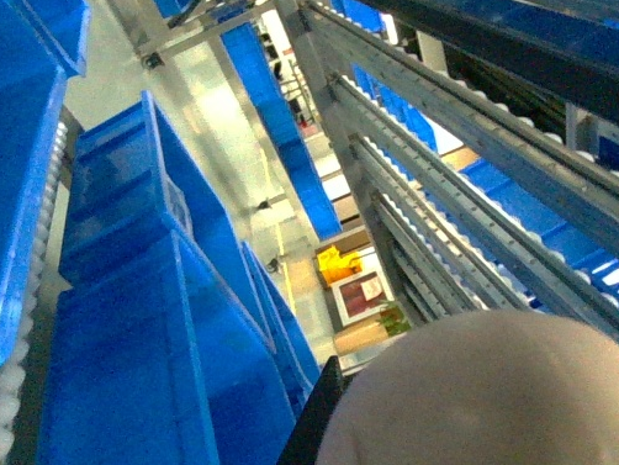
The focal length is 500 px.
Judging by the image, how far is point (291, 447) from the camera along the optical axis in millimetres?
90

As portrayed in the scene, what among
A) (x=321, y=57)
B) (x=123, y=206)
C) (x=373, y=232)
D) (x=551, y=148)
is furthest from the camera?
(x=373, y=232)

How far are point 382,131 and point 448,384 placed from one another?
721 mm

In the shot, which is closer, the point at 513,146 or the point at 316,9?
the point at 513,146

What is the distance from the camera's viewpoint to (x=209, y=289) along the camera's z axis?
68.8 cm

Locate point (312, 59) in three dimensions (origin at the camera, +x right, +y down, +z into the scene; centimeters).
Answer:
(0.6, -31.1, 90.4)

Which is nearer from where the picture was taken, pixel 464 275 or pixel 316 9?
pixel 464 275

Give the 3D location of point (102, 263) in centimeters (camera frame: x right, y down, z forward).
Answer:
(-25.9, 3.9, 62.8)

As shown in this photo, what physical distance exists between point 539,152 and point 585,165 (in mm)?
38

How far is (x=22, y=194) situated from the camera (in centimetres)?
31.7

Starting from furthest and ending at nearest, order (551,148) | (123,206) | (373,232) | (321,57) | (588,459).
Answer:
(373,232) > (321,57) > (123,206) > (551,148) > (588,459)

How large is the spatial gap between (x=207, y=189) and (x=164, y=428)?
0.688 meters

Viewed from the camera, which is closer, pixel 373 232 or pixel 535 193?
pixel 535 193

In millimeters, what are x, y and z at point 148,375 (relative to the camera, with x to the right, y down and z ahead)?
(-154, 138, 471)

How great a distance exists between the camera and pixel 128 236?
64.6 cm

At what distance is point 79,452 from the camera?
1.406ft

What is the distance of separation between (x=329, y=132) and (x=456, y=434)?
0.969 meters

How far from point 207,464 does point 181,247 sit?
320mm

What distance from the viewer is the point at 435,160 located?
654mm

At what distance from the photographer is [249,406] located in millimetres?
748

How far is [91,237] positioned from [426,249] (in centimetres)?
62.2

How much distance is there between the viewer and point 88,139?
2.955 ft

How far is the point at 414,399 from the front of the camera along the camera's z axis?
75 millimetres
